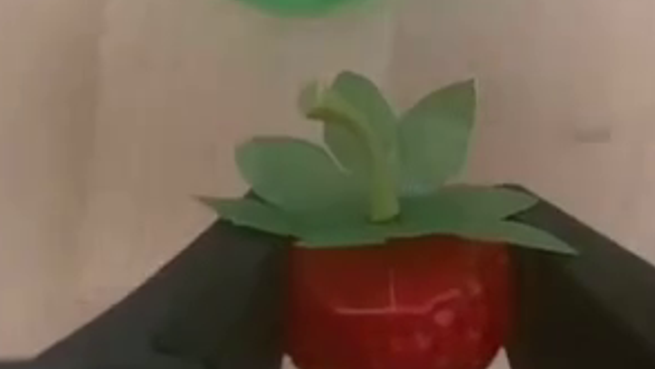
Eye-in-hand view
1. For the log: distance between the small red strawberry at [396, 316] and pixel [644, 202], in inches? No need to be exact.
Approx. 3 in.
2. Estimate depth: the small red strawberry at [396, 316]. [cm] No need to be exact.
Approx. 9 cm.
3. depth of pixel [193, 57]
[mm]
Approx. 119 mm.
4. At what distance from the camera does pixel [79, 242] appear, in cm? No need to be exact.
Approx. 13 cm.
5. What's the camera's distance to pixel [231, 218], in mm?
Approx. 91 mm.
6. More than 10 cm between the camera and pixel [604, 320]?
No.
